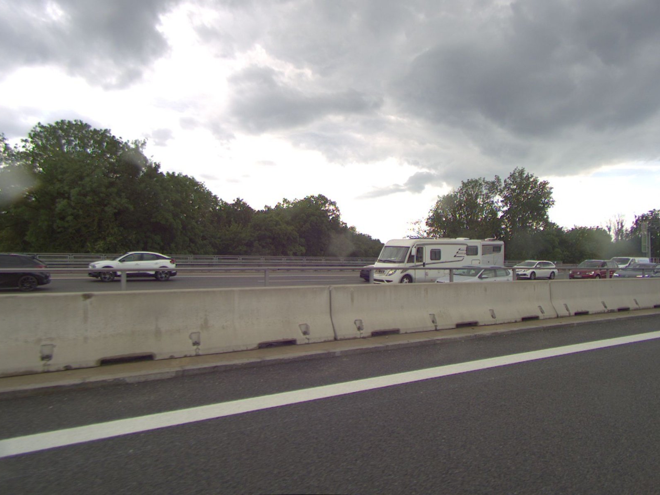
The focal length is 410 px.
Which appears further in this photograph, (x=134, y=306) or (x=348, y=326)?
(x=348, y=326)

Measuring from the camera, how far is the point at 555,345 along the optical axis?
679 centimetres

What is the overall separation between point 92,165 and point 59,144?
1066 centimetres

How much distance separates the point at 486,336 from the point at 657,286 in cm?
902

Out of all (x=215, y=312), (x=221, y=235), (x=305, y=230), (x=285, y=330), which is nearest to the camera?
(x=215, y=312)

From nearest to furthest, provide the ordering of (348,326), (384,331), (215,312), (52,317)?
(52,317) < (215,312) < (348,326) < (384,331)

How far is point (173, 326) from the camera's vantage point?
17.0 ft

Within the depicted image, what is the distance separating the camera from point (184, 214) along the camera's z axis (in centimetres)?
5154

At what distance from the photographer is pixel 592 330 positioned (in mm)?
8213

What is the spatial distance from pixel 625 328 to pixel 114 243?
153ft

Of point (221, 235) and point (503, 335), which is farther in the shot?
point (221, 235)

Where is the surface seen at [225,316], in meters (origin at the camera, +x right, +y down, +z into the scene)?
(-1.46, 0.93, 5.60)

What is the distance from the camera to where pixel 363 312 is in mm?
6864

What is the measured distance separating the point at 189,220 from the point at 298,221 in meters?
30.3

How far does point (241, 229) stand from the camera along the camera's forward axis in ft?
239

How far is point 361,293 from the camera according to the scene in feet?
22.6

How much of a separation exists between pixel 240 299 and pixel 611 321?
8.16 metres

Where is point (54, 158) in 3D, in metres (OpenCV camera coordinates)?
(-29.14, -9.02, 41.40)

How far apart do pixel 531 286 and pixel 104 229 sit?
45.0 meters

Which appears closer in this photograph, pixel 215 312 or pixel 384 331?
pixel 215 312

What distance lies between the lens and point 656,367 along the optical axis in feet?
18.5

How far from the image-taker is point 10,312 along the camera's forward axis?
14.1 ft

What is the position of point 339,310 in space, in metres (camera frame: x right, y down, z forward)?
(0.14, 1.00, 6.63)
